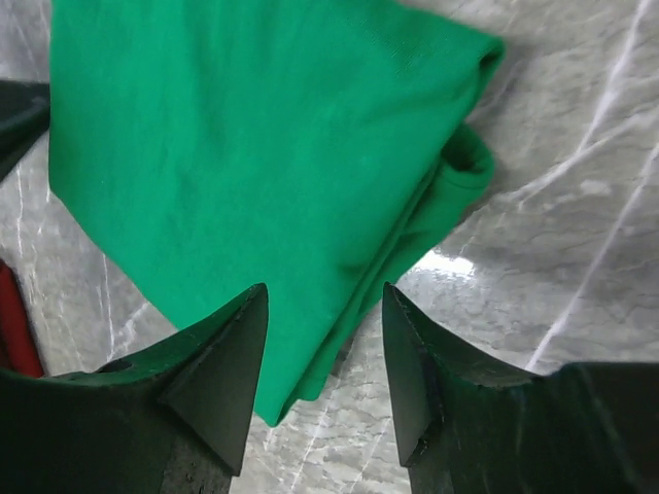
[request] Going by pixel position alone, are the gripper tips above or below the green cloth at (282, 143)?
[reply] below
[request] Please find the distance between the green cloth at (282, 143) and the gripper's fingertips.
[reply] about 7 cm
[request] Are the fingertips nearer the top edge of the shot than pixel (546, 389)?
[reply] yes
